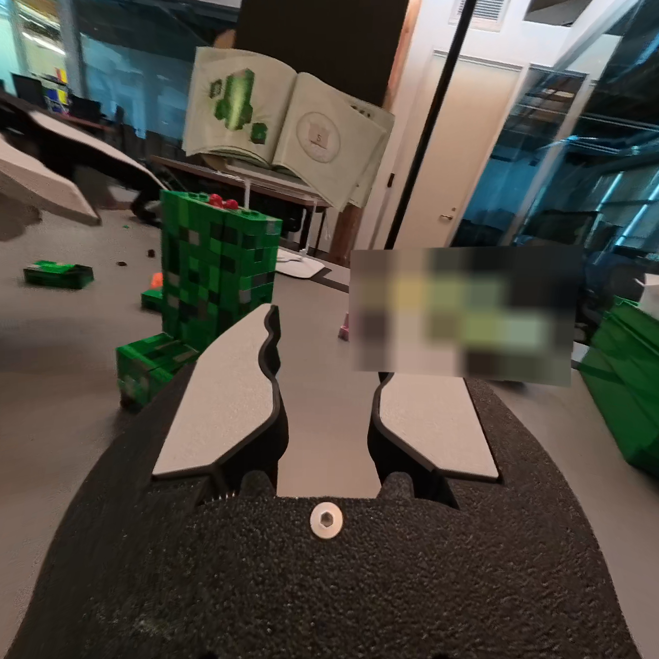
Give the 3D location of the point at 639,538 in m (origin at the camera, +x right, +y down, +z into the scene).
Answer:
(0.230, 0.155, 0.205)

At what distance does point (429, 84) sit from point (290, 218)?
7.676 ft

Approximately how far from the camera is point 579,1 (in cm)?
231.8

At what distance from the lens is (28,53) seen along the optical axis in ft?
12.884

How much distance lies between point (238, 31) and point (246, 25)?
0.054 feet

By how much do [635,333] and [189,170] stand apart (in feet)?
7.495

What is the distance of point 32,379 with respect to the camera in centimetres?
19.7

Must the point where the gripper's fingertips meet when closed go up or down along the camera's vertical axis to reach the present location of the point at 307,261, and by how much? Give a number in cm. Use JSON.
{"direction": "up", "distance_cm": 15.2}

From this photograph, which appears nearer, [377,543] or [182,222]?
[377,543]

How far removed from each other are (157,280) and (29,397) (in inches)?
8.37

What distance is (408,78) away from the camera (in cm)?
305.6

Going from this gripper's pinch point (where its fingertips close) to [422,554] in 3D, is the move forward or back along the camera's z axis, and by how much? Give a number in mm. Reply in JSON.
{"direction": "back", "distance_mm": 98}

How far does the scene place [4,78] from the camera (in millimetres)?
3771

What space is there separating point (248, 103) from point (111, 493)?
601 millimetres

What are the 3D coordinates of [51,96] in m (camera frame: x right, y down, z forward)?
(-3.697, -3.098, 3.683)

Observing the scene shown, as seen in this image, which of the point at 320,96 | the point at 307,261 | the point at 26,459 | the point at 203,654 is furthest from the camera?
the point at 307,261

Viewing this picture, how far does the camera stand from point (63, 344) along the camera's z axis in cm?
23.4

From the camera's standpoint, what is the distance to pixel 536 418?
0.314 metres

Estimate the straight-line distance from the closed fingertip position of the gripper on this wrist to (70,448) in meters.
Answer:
0.173

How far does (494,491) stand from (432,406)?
0.076ft

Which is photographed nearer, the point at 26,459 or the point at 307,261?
the point at 26,459

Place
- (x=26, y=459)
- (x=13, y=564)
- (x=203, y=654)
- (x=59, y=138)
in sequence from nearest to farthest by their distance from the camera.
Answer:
(x=203, y=654) → (x=13, y=564) → (x=26, y=459) → (x=59, y=138)

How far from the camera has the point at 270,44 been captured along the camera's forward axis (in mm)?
494

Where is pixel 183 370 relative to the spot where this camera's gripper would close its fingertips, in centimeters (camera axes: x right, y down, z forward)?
(-4.6, 2.3, -5.6)

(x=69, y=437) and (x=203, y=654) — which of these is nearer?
(x=203, y=654)

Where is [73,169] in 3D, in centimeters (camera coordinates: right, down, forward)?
(-19.7, -12.4, 21.3)

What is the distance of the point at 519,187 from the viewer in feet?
10.543
